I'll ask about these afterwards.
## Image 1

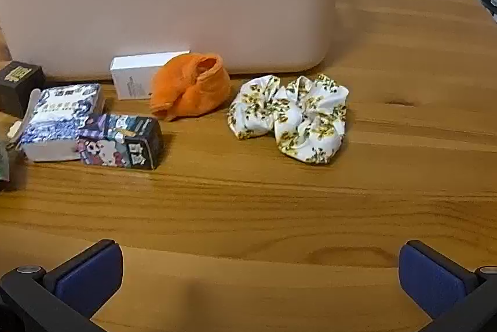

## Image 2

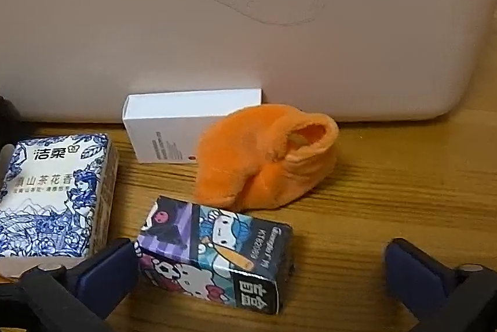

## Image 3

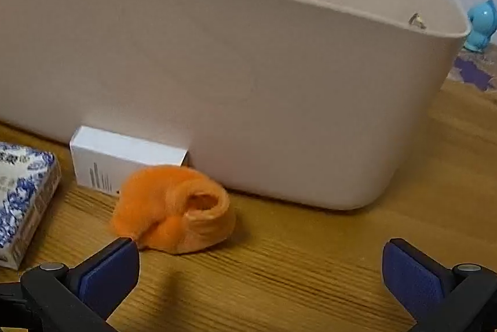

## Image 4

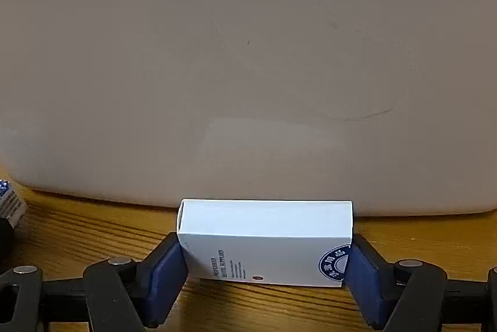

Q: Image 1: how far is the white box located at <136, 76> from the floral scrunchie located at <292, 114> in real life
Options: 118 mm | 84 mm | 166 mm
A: 118 mm
